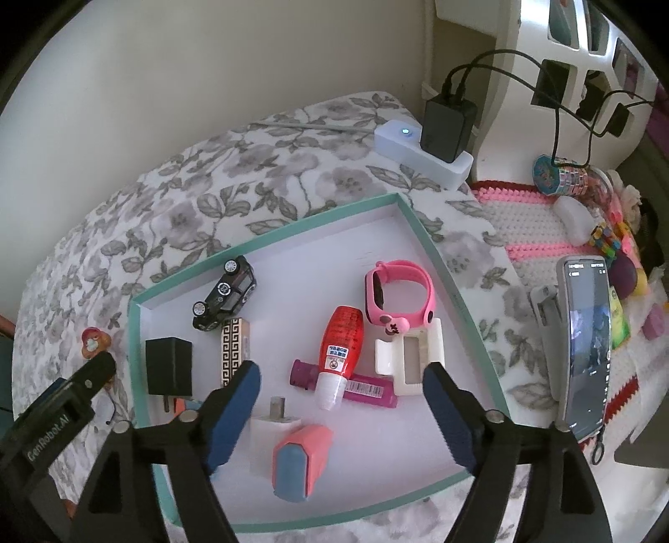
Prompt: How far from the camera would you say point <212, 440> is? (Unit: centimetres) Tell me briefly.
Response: Close to 6.2 cm.

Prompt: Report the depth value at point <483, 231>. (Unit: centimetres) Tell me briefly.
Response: It's 22.5 cm away.

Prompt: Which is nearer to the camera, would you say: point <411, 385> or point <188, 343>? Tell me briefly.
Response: Point <411, 385> is nearer.

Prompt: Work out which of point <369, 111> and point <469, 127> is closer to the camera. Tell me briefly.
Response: Point <469, 127>, it seems.

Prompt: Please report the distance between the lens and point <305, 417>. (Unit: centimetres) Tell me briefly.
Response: Point <305, 417> sits about 17.9 cm away.

